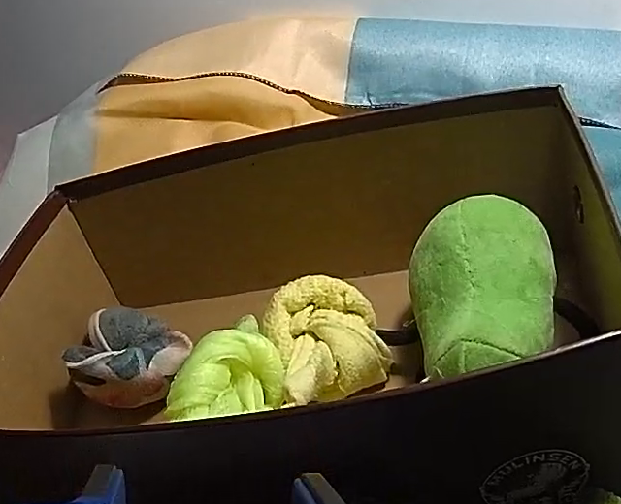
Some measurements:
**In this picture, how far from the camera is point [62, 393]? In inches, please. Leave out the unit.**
17

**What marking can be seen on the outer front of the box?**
It has a pale round logo with the lettering "MULINSEN".

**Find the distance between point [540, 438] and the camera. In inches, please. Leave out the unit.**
10

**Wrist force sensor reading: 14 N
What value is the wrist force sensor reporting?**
The wrist force sensor reads 14 N.

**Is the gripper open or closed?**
It is open.

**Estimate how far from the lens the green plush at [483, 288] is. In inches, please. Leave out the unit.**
13

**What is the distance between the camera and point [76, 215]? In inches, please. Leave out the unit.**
18

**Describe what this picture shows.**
An open cardboard box holds a green plush object and three knotted or bundled pieces of fabric, with orange and blue fabric behind it and the blue tips of a gripper at the bottom edge.

